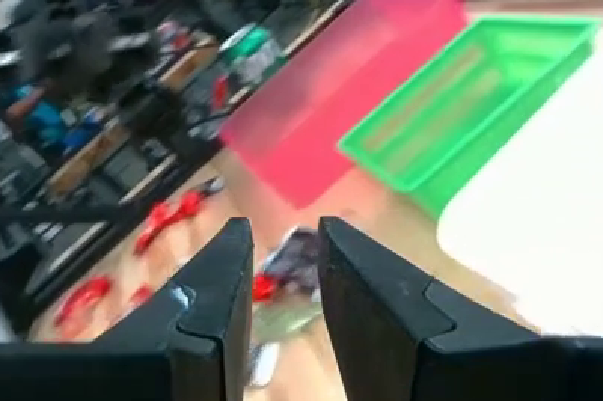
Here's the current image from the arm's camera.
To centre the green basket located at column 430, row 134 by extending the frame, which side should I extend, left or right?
right
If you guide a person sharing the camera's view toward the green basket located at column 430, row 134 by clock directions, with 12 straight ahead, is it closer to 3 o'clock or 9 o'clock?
3 o'clock
